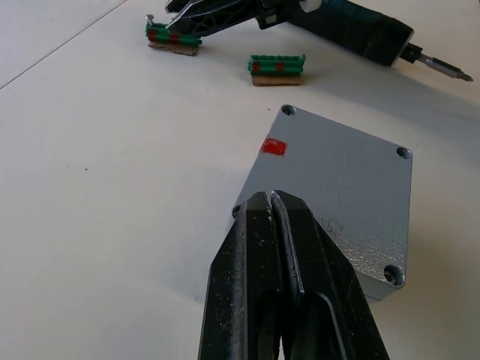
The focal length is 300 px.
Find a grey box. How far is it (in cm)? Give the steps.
Location: (350, 175)
Opposite edges: (255, 162), (407, 233)
Size in the image = sqrt((407 - 255)^2 + (233 - 162)^2) = 168 px
True size ≈ 7.2 cm
Distance from the camera = focal length * true size / size in the image = 300 * 7.2 / 168 = 12.9 cm
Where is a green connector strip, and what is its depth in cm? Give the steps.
Location: (260, 64)
Opposite edges: (248, 65), (302, 64)
Size in the image = sqrt((302 - 248)^2 + (65 - 64)^2) = 54 px
True size ≈ 4.6 cm
Distance from the camera = focal length * true size / size in the image = 300 * 4.6 / 54 = 25.6 cm
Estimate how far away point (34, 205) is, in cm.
16.8
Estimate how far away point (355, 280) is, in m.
0.063
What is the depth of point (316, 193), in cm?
12.5
